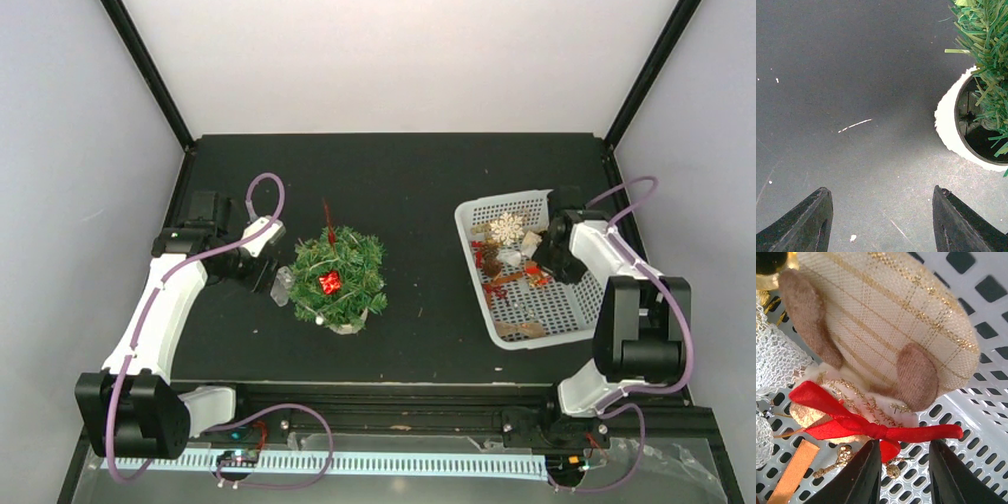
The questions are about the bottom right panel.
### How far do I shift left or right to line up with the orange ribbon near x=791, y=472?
Left by 7.9 cm.

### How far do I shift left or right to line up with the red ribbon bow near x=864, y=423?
Left by 1.8 cm.

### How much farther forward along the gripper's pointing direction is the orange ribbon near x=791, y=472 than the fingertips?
About 2.6 cm.

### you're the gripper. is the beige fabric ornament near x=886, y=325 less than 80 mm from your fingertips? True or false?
True.

